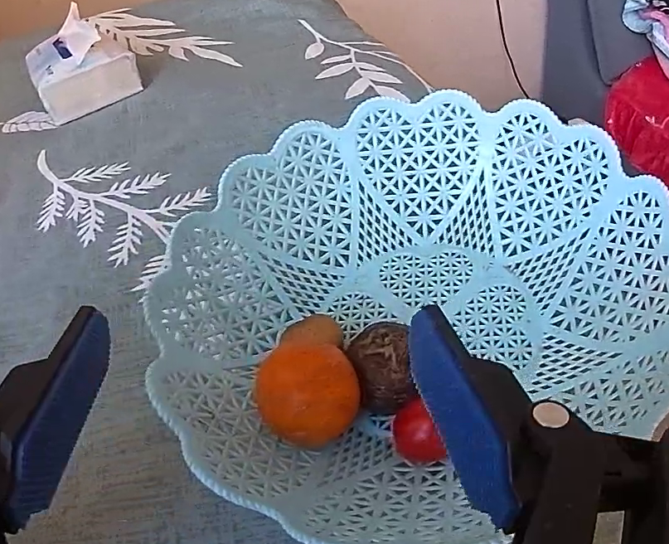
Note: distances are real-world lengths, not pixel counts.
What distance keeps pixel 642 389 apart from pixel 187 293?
18.2cm

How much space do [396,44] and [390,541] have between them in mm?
1394

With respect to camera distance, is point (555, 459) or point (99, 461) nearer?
point (555, 459)

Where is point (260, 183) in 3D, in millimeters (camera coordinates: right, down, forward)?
(-37, -44, 249)

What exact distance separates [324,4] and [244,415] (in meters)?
0.510

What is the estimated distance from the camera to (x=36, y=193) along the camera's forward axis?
1.078ft

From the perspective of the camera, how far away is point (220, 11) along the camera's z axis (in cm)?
53.0

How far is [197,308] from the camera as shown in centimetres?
21.2

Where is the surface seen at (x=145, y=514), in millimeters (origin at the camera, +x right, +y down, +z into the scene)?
(-68, 98, 174)

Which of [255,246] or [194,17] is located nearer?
[255,246]

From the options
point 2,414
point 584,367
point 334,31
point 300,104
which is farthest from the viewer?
point 334,31

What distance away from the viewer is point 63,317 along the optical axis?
0.249 m

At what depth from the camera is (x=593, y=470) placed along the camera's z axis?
6.9 centimetres

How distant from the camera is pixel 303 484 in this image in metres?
0.165

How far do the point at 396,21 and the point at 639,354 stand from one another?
1.318 meters

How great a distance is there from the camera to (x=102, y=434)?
0.662 ft

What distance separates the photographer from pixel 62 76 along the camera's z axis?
371 millimetres

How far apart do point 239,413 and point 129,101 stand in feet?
1.102

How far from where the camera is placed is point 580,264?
21.5 cm

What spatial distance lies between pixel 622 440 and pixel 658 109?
1348 millimetres

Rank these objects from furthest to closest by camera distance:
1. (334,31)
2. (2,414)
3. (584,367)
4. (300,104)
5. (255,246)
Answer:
(334,31) > (300,104) > (255,246) > (584,367) > (2,414)

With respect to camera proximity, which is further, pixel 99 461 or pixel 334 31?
pixel 334 31

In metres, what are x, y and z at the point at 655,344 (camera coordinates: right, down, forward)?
(0.117, 0.031, 0.158)
